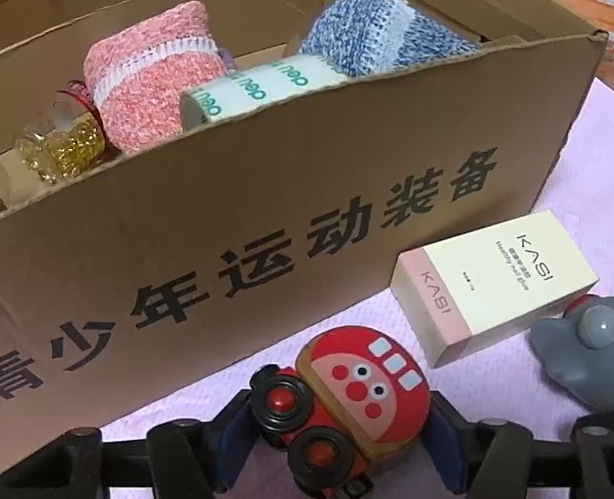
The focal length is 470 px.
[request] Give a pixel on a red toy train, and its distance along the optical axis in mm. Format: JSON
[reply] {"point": [353, 401], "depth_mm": 135}
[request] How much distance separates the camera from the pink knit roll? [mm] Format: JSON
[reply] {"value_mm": 197}
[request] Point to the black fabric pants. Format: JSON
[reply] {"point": null}
